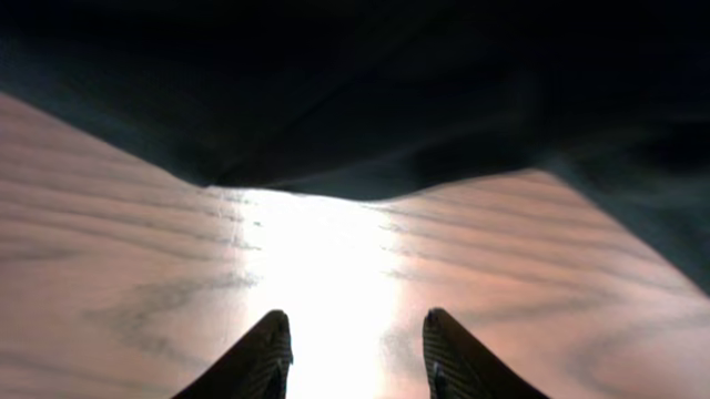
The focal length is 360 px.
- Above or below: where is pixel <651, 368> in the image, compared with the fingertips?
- below
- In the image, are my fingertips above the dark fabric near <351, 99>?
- no
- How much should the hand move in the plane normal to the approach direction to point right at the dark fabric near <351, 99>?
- left: 0.1 centimeters / up: 4.9 centimeters
